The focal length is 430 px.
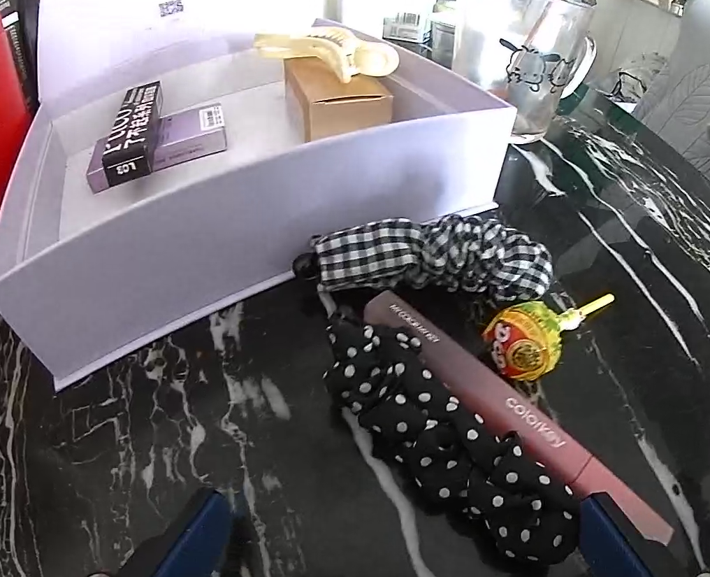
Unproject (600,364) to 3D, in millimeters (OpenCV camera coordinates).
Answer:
(98, 27, 150)

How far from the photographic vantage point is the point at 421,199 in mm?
186

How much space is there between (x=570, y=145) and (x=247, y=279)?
0.252m

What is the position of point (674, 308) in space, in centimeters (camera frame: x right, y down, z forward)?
(15.9, 0.3, 17.2)

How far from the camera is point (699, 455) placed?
0.120 metres

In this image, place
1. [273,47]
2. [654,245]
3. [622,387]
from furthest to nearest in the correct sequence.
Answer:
[273,47], [654,245], [622,387]

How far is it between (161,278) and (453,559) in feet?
0.441

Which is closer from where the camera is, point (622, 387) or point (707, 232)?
point (622, 387)

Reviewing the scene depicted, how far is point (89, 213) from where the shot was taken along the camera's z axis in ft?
0.703

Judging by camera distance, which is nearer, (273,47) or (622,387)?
(622,387)

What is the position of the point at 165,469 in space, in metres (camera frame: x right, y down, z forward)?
(-0.064, 0.056, 0.123)

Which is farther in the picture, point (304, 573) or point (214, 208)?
point (214, 208)

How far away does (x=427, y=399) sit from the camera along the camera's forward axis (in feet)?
0.393

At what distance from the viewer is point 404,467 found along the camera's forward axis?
124 millimetres

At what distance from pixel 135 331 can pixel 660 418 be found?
20.9 centimetres

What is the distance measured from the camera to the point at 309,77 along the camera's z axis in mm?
234

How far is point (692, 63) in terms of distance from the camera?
39.4cm

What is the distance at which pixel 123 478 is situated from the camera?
4.72 inches

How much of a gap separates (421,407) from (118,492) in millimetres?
105

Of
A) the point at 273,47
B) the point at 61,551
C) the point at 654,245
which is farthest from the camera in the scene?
the point at 273,47

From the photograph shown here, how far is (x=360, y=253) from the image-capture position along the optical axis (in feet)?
0.507

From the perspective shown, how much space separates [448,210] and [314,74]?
0.402ft

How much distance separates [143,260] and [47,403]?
75 millimetres
